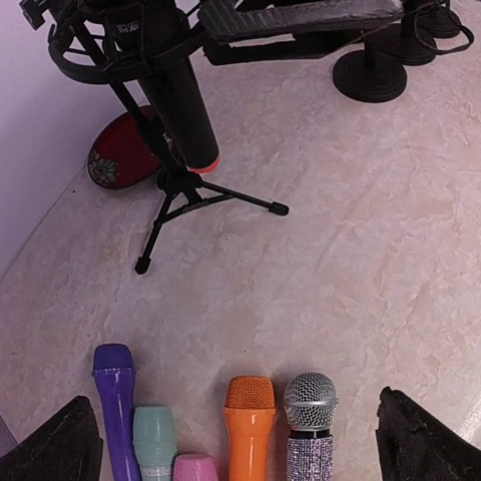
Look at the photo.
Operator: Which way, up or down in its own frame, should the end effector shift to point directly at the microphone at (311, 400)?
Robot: Go down.
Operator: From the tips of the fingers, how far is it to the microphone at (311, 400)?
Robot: 0.205 m from the fingertips.
